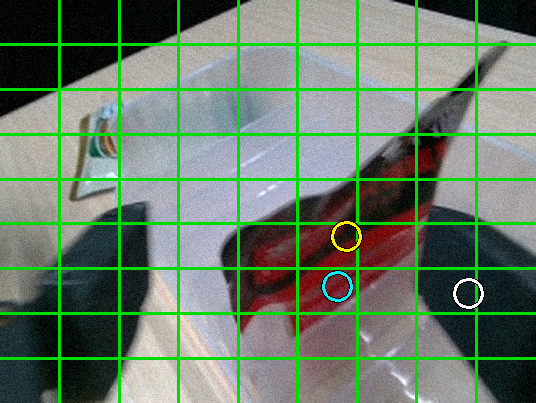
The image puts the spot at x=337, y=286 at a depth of 6.4 in.
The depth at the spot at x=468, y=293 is 3.3 in.
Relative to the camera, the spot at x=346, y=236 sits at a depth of 6.0 in.
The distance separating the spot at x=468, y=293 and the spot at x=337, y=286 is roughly 3.3 in.
